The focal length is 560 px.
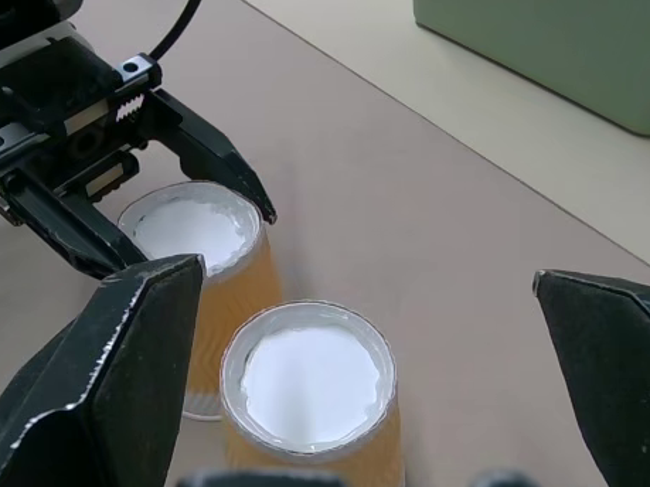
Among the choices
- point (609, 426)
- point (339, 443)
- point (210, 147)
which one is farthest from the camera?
point (210, 147)

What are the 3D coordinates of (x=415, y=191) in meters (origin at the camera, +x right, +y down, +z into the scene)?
(0.056, -0.032, 0.345)

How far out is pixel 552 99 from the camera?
1.376 ft

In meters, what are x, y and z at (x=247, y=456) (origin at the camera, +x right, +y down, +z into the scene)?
(-0.022, 0.061, 0.159)

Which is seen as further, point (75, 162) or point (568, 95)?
point (568, 95)

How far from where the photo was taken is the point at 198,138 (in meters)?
0.241

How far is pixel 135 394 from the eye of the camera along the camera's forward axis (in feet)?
0.222

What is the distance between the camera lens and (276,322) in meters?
0.179

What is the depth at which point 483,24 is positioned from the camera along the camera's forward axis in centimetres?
42.5

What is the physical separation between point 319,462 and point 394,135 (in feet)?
0.913

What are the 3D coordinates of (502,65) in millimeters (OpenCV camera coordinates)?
(144, -145, 454)

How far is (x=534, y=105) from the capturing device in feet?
1.356

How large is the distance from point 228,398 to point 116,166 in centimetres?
13.5

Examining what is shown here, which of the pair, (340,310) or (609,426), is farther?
(340,310)

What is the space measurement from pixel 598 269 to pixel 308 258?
0.508ft

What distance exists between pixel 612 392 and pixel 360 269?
8.67 inches

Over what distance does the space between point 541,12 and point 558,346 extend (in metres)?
0.346

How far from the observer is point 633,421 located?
0.074 m

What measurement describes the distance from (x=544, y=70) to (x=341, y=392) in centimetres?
33.1

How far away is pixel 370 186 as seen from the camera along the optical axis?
0.348 meters

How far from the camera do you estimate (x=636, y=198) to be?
337 mm

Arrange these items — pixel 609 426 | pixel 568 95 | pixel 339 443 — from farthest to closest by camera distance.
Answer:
1. pixel 568 95
2. pixel 339 443
3. pixel 609 426
